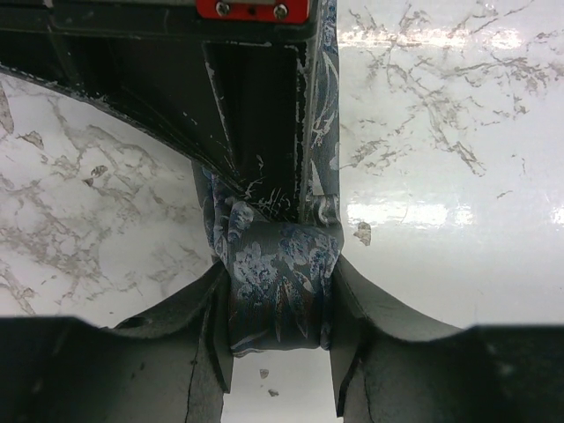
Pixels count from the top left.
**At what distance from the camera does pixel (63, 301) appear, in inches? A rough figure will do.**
7

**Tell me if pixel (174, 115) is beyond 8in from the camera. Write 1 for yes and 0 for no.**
0

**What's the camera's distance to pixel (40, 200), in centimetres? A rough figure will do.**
16

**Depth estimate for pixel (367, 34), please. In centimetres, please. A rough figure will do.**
14

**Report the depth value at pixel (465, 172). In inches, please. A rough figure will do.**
6

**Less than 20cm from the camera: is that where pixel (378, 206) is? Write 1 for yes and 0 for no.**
1

